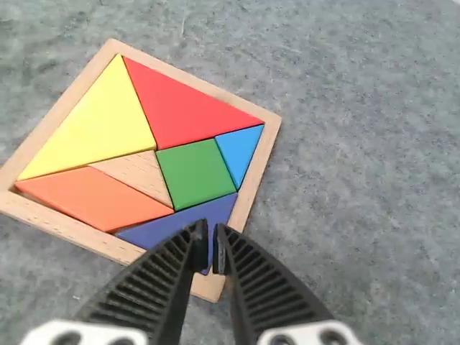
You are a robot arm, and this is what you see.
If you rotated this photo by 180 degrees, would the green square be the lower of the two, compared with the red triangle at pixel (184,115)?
no
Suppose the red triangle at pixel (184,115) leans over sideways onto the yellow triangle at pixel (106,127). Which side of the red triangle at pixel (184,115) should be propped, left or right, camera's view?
left
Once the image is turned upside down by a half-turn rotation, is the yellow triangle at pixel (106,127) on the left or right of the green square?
right
